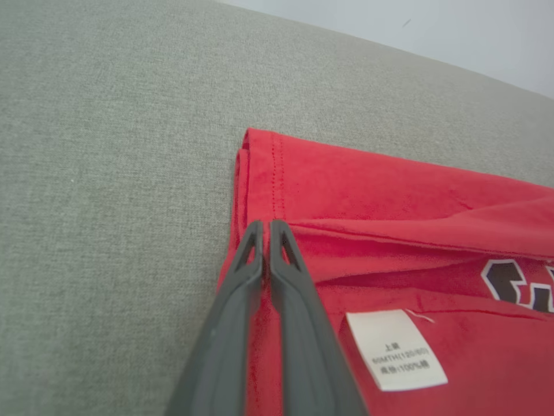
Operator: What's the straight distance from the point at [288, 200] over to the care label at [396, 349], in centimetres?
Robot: 7.3 cm
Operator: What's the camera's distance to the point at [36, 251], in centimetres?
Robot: 10.2 cm
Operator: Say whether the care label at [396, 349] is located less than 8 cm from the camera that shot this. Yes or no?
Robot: no
